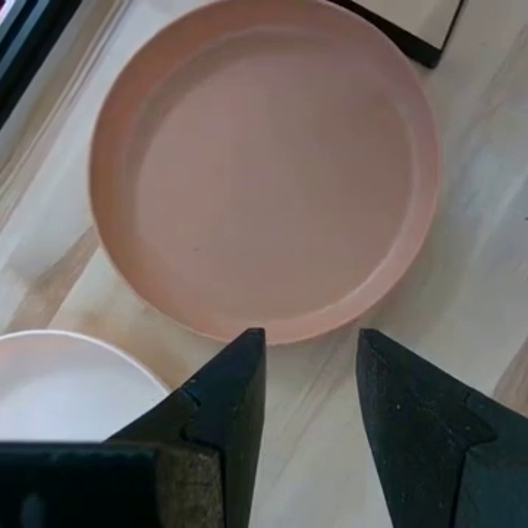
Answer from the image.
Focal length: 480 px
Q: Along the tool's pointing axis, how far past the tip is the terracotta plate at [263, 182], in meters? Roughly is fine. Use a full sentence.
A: Along the tool axis, the terracotta plate at [263, 182] sits beyond the tool tip by 0.17 m.
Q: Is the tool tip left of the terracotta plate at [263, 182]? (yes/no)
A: No
